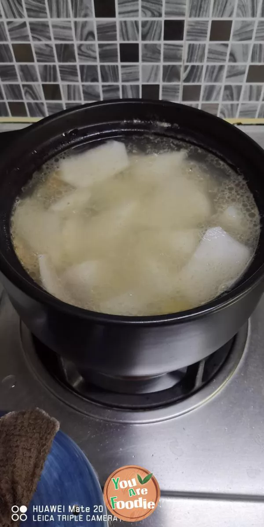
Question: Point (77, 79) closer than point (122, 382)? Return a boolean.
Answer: false

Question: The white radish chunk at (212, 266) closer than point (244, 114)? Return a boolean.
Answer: true

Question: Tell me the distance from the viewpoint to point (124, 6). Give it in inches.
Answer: 24.2 in

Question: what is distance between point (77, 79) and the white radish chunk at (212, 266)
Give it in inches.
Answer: 10.7 in

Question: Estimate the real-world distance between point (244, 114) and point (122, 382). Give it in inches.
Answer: 12.5 in

